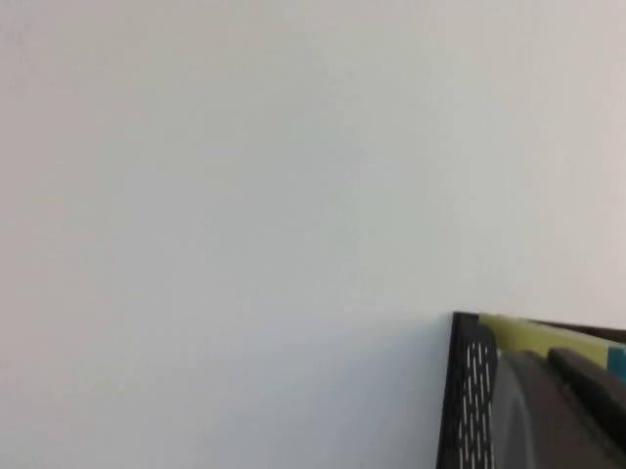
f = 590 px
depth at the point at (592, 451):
7 cm
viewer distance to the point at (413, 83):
57 cm
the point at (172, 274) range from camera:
56 cm
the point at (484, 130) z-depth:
58 cm
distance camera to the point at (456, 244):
59 cm
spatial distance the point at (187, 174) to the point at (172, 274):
10 cm
